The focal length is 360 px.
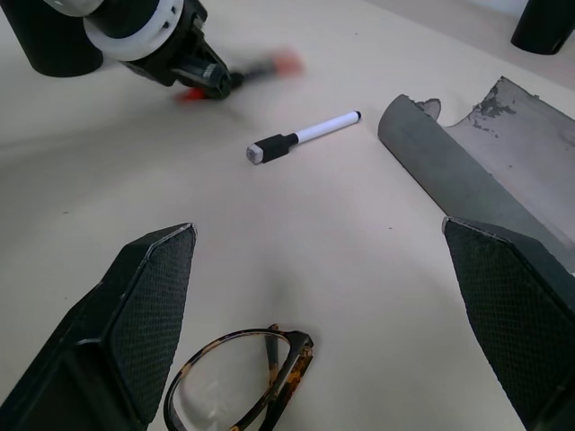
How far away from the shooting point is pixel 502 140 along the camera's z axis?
0.28m

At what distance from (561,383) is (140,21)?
0.24m

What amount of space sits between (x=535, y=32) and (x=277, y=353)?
0.53 metres

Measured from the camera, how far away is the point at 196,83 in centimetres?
25.8

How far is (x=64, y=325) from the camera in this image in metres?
0.06

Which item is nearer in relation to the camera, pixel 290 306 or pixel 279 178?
pixel 290 306

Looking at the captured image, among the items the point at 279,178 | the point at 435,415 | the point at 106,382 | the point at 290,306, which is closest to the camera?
the point at 106,382

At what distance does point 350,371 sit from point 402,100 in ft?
0.63

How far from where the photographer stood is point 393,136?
0.865 ft

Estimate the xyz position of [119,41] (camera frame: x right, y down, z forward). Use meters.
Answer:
(-0.100, -0.105, 0.212)

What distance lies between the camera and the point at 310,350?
0.506ft

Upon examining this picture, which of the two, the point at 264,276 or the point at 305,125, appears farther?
the point at 305,125

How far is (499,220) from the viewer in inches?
8.15

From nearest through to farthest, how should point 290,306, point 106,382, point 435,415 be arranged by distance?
point 106,382 → point 435,415 → point 290,306

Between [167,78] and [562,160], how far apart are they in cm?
30.7

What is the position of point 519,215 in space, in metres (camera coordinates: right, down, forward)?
(0.136, 0.001, 0.200)

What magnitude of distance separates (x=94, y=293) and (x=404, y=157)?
236 mm

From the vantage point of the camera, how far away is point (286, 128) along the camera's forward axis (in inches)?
10.98

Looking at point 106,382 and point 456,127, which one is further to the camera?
point 456,127

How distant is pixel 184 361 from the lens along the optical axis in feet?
0.49

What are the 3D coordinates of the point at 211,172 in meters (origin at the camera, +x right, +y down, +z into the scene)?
(-0.047, -0.028, 0.234)

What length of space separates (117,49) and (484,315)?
0.24m

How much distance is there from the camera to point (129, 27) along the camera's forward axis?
0.21m
